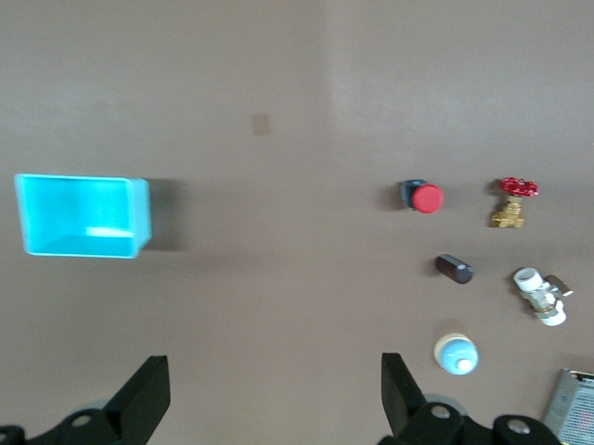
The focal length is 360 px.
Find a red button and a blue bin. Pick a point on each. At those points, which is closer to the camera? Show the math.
Red button: at (428, 197), depth ≈ 46.3 cm
Blue bin: at (72, 215), depth ≈ 53.6 cm
Compare the depths: 46.3 < 53.6
Closer: red button
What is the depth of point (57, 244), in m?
0.511
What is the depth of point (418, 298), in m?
0.577
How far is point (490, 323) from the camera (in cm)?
58.9
